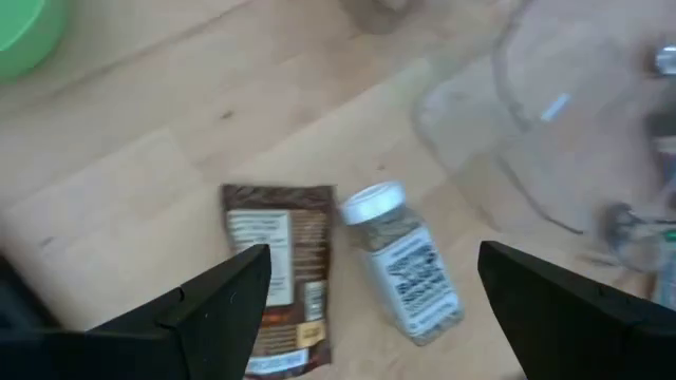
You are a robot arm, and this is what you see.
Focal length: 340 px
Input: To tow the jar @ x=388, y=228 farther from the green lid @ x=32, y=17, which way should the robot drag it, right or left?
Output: right
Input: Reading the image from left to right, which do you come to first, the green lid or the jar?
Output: the green lid
